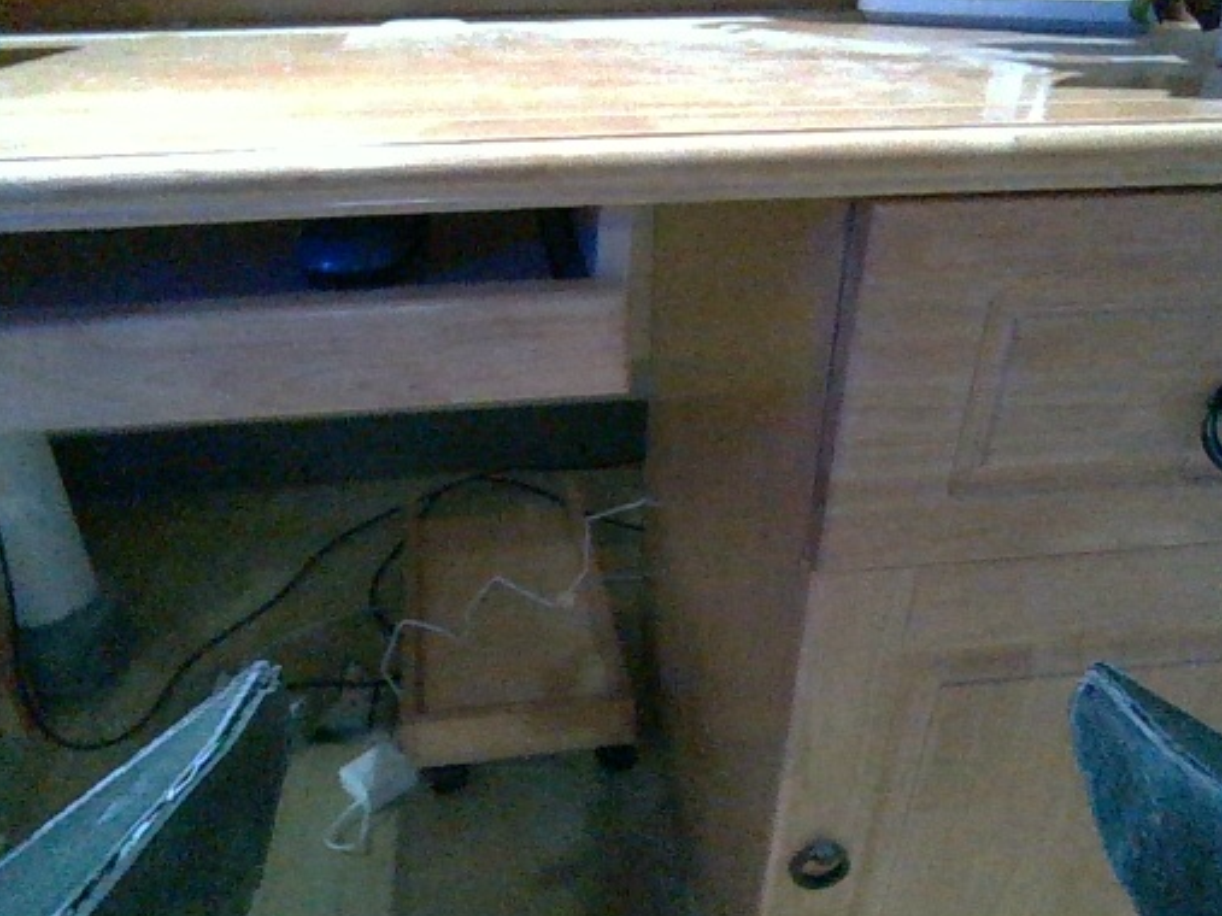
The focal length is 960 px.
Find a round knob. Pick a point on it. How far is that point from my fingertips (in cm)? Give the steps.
Where the fingertips would meet: pixel (669, 702), depth ≈ 10.0 cm
Round knob: pixel (818, 866), depth ≈ 64.0 cm
Ahead = object depth − fingertip depth = 64.0 − 10.0 = 54.0 cm
Right of the fingertips ≈ 14.2 cm
Down from the fingertips ≈ 23.2 cm
Straight-line distance = √(ahead² + right² + down²) = √(54.0² + 14.2² + 23.2²) = 60.5 cm
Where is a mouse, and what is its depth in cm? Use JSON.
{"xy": [353, 251], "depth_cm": 39.0}
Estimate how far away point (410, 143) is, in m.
0.377
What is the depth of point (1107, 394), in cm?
45.9
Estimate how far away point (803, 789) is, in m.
0.599
